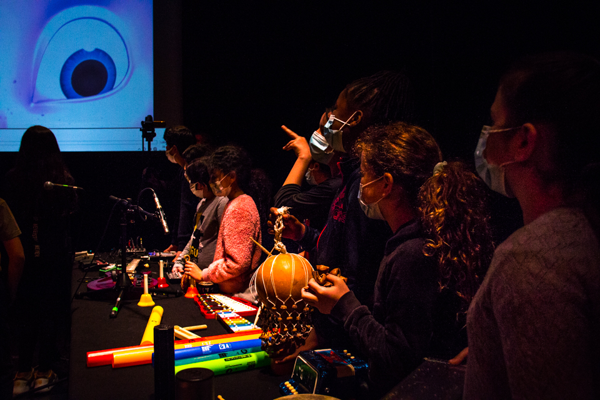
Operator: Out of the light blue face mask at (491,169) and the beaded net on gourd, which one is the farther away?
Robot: The beaded net on gourd.
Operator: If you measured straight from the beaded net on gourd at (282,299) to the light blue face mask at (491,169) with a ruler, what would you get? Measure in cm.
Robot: 64.0 cm.
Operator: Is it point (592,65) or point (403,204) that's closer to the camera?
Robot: Point (592,65).
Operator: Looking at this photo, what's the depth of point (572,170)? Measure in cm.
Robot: 73.0 cm.
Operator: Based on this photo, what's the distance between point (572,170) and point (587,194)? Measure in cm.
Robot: 4.1 cm.
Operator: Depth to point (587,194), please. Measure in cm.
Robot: 72.3 cm.
